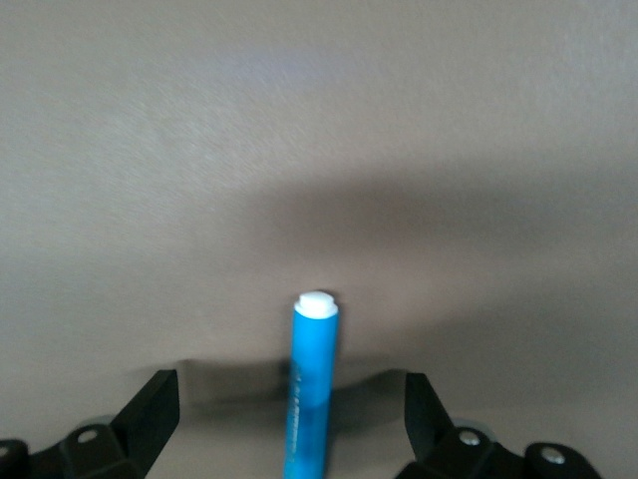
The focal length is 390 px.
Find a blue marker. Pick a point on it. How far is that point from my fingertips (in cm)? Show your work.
Where the fingertips would meet: pixel (296, 381), depth ≈ 16.4 cm
Blue marker: pixel (315, 318), depth ≈ 14.0 cm
Forward = object depth − fingertip depth = 14.0 − 16.4 = -2.4 cm
Right of the fingertips ≈ 0.9 cm
Down from the fingertips ≈ -3.2 cm
Total distance = √(forward² + right² + down²) = √((-2.4)² + 0.9² + (-3.2)²) = 4.1 cm
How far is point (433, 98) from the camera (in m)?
0.135
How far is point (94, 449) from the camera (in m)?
0.101
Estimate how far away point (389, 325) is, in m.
0.150
